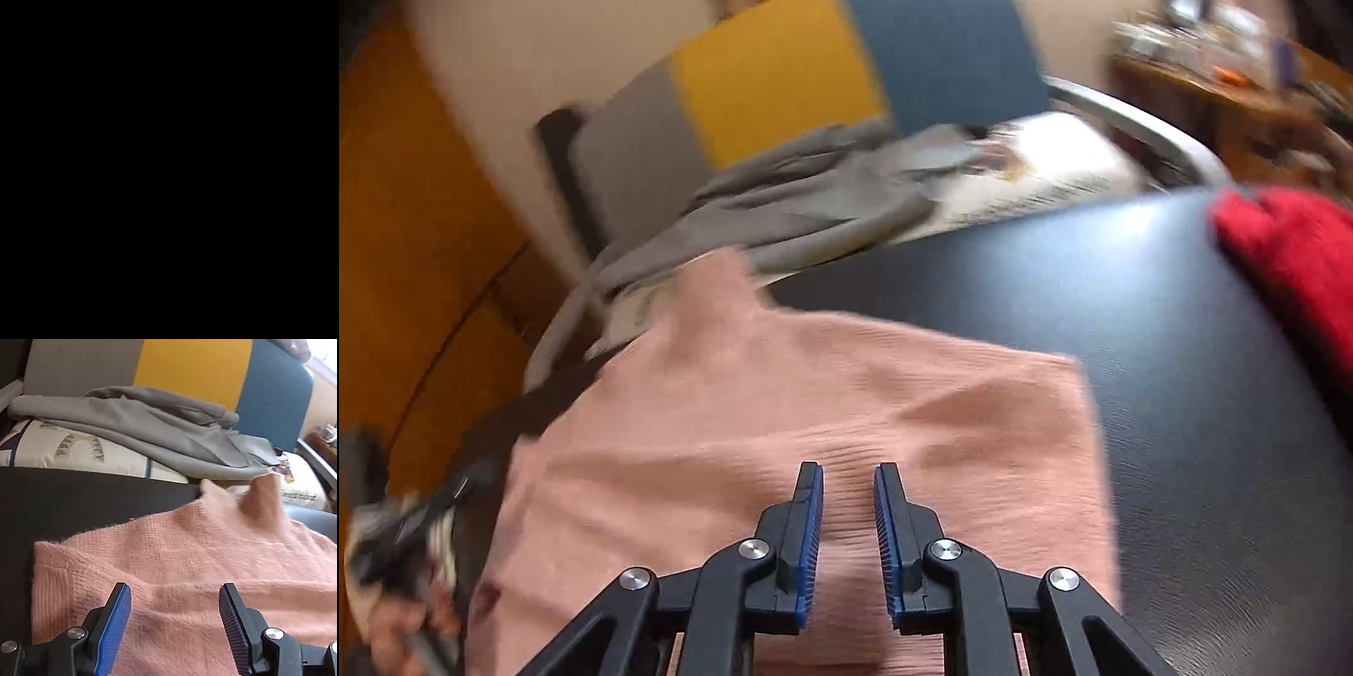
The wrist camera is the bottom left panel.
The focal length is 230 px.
Looking at this photo, is point (112, 524) farther from the camera than the white cushion at (301, 492)?
No.
Need to know if point (59, 653) is further from the camera than point (280, 389).
No.
Find the distance between point (238, 399) and the camera. Don't use digits.
Seventy-six centimetres.
How far is it from point (280, 389) over to the white cushion at (301, 492)? Don't use digits.
Forty-three centimetres.
How far off is point (59, 653) from point (238, 399)? Don't use digits.
Eighty-seven centimetres.
Work out whether point (101, 543) or point (245, 348) is the more distant one.
Point (245, 348).
what depth is point (209, 435) at
Don't use digits.
Sixty-nine centimetres.
How far apart, point to point, are point (209, 435) and point (112, 524)? Don't use digits.
Fifty-four centimetres.
